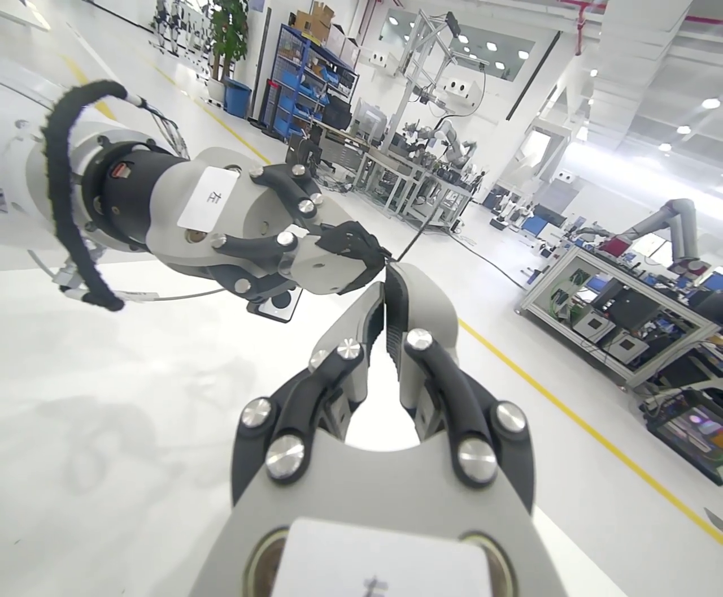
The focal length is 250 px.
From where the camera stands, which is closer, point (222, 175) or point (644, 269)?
point (222, 175)

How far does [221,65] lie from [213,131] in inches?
84.08

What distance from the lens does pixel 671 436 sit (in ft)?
6.576

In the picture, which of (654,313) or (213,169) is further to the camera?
(654,313)

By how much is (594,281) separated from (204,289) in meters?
3.657

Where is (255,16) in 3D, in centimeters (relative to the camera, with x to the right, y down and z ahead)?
(-204.6, -420.7, 402.2)

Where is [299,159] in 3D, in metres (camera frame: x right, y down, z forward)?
(-1.192, -1.700, 3.565)

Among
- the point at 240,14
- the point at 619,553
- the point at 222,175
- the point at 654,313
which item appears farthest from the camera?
the point at 240,14

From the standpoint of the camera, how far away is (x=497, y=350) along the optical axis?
6.894 feet

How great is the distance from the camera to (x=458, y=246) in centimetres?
419.5

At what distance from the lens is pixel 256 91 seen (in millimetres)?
4428

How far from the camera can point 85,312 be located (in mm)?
308

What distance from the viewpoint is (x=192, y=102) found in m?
3.928

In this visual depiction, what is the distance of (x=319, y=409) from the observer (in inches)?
2.64

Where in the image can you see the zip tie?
[412,241]

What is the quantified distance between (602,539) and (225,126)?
549.8 centimetres

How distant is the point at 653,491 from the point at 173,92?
678.8 centimetres

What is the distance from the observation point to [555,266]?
270.7 centimetres
